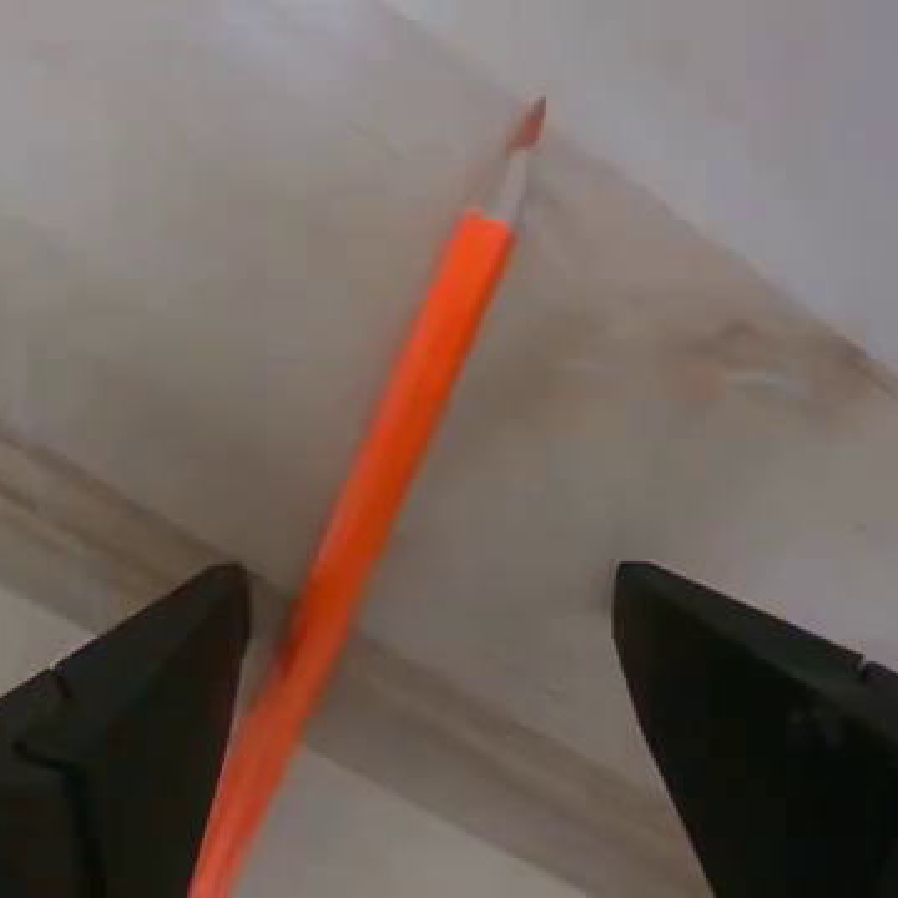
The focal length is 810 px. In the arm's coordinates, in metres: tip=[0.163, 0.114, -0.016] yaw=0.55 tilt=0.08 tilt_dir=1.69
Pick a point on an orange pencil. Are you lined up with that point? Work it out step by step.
Orange pencil: pixel (460, 290)
Spot straight below the gripper: (426, 591)
Error right in the image ≈ 0.003 m
Error up in the image ≈ 0.039 m
Image right, in the arm's axes = (cos(yaw), sin(yaw)) = (cos(0.55), sin(0.55)) = (0.853, 0.523)
Image up, in the arm's axes = (-sin(yaw), cos(yaw)) = (-0.523, 0.853)
Move = error right × image right + error up × image up = 0.003 × (0.853, 0.523) + 0.039 × (-0.523, 0.853) = (-0.018, 0.035) m
Goal = tip + move = (0.163, 0.114) + (-0.018, 0.035) = (0.145, 0.149) m
Length of the move = √((-0.018)² + 0.035²) = 0.039 m
Lined up (within 0.02 m)? 0.039 ≥ 0.02, so no
